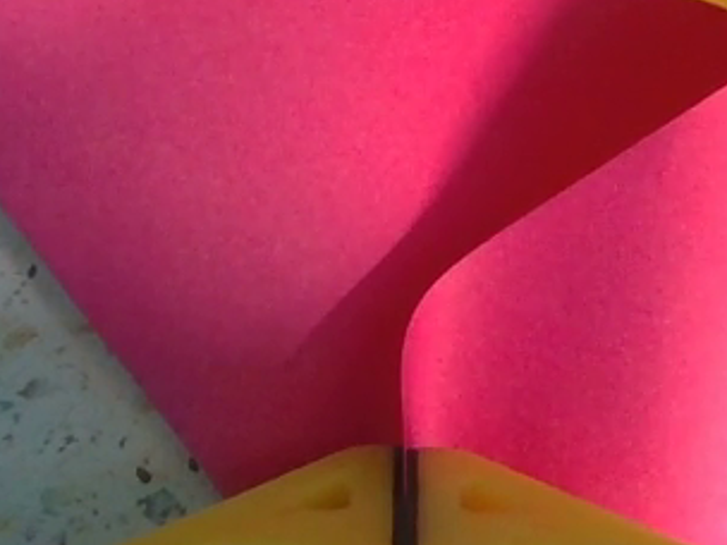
Q: How far from the camera would you say the spot at (379, 254) is? No need to be exact. Don't use digits.
A: Nine centimetres
Q: What's the camera depth reading for the spot at (63, 13)? No need to be exact. Don't use digits.
A: Eight centimetres
Q: camera to the spot at (340, 409) distance pls
No need to be exact. Don't use digits.
A: Ten centimetres
